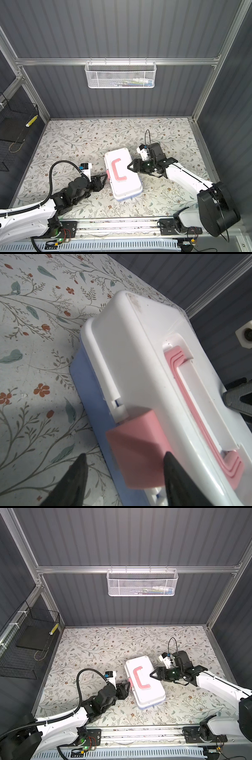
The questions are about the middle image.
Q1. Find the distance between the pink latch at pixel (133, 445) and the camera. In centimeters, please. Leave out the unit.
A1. 10.6

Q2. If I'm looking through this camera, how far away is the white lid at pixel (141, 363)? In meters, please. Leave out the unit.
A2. 0.110

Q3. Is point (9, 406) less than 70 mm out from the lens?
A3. no

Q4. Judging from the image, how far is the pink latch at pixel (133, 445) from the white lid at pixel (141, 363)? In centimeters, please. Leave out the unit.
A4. 5.8

